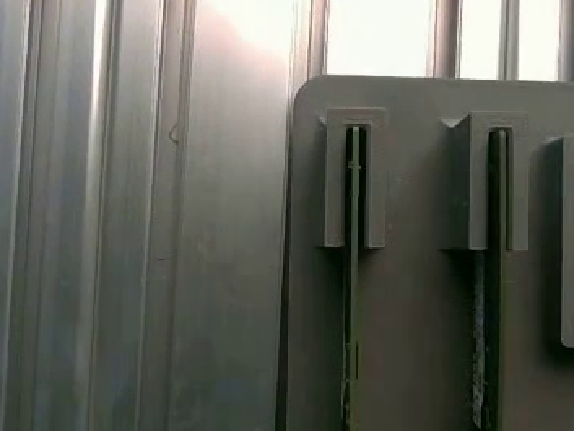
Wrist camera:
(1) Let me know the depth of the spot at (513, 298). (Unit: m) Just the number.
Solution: 0.178
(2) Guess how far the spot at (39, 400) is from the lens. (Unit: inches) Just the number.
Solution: 7.4
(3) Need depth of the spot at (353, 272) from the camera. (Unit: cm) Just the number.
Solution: 16.2
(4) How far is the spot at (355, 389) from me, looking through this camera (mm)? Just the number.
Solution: 163
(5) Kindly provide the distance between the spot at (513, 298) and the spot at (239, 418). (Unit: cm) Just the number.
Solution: 8.6
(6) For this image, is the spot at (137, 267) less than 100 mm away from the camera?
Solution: no
